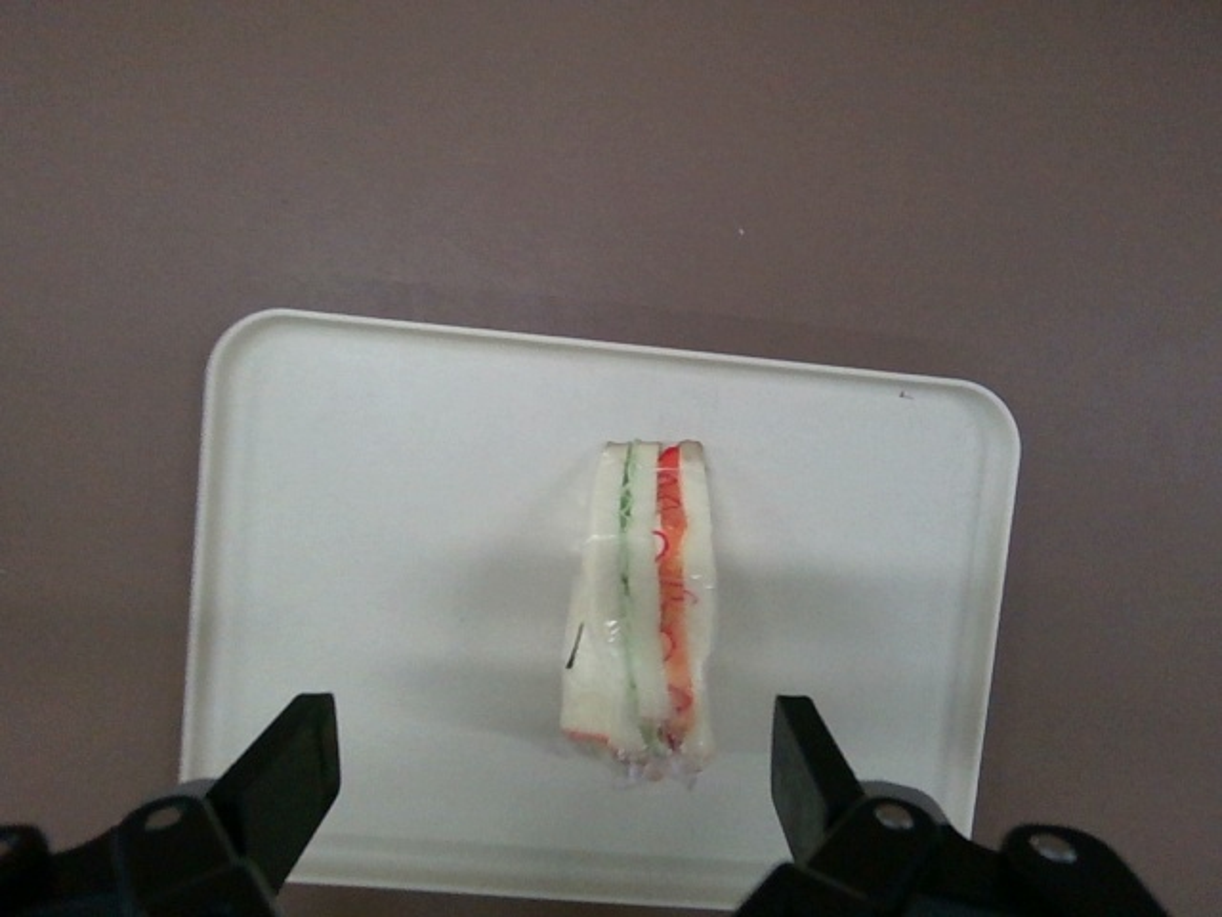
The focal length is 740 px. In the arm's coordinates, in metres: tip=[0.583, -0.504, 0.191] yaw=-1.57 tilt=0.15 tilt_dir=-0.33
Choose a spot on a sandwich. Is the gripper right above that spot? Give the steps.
Sandwich: pixel (646, 593)
Where the gripper would land: (570, 568)
Error right in the image: about 0.031 m
Error up in the image: about -0.001 m
Image right, in the arm's axes = (cos(yaw), sin(yaw)) = (cos(-1.57), sin(-1.57)) = (0.001, -1.000)
Image up, in the arm's axes = (-sin(yaw), cos(yaw)) = (1.000, 0.001)
Move = error right * image right + error up * image up = 0.031 * (0.001, -1.000) + (-0.001) * (1.000, 0.001) = (-0.001, -0.031) m
New position = tip + move = (0.583, -0.504) + (-0.001, -0.031) = (0.582, -0.535) m
Length of the move = sqrt((-0.001)^2 + (-0.031)^2) = 0.031 m
Lined up (within 0.02 m)? 0.031 >= 0.02, so no
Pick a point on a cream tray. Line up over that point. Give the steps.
Cream tray: pixel (380, 497)
Where the gripper would land: (570, 568)
Error right in the image: about -0.088 m
Error up in the image: about 0.035 m
Image right, in the arm's axes = (cos(yaw), sin(yaw)) = (cos(-1.57), sin(-1.57)) = (0.001, -1.000)
Image up, in the arm's axes = (-sin(yaw), cos(yaw)) = (1.000, 0.001)
Move = error right * image right + error up * image up = -0.088 * (0.001, -1.000) + 0.035 * (1.000, 0.001) = (0.035, 0.088) m
New position = tip + move = (0.583, -0.504) + (0.035, 0.088) = (0.618, -0.416) m
Length of the move = sqrt(0.035^2 + 0.088^2) = 0.095 m
Lined up before moving (within 0.02 m)? 0.095 >= 0.02, so no
